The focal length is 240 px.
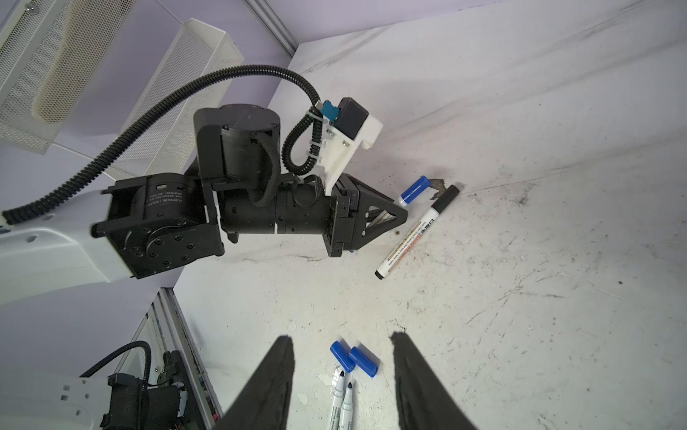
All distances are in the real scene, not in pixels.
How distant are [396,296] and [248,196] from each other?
0.653 ft

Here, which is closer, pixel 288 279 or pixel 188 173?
pixel 188 173

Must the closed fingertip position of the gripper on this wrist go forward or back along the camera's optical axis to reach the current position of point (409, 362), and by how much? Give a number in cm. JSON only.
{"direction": "back", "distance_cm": 2.0}

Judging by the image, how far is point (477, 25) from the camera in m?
0.350

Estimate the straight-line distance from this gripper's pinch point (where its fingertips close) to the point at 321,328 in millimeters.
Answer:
262

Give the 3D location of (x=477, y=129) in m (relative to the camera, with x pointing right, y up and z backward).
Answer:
(0.172, 0.092, -0.300)

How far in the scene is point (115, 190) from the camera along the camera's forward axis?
0.669 ft

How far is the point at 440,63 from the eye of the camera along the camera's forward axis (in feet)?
1.201

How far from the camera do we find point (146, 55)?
48.7 centimetres

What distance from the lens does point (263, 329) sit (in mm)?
394

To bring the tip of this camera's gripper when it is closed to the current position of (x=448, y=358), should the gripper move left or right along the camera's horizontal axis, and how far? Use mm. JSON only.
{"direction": "right", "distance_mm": 110}

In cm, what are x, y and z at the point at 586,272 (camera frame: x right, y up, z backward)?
(21.1, -5.2, -20.5)

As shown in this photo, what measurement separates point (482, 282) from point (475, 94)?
0.225 meters

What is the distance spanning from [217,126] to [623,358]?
34.3 cm

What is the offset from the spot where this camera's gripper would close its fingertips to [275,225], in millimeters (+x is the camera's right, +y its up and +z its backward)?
(-62, 35, -145)

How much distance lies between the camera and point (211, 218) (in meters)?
0.206

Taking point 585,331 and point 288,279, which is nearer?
point 585,331

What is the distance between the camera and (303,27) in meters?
0.608

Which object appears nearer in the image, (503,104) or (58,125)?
(503,104)

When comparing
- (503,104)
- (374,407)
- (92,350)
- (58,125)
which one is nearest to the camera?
(374,407)

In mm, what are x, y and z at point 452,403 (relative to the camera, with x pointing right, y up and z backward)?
(29, -46, -61)

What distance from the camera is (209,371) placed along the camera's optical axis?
0.436 meters

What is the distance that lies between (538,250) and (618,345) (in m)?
0.079

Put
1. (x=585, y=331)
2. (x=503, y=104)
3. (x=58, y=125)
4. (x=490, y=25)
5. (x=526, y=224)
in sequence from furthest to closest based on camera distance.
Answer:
(x=58, y=125), (x=490, y=25), (x=503, y=104), (x=526, y=224), (x=585, y=331)

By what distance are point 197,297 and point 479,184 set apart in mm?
585

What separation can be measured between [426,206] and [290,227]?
0.565 ft

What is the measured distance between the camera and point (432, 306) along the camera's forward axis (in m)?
0.263
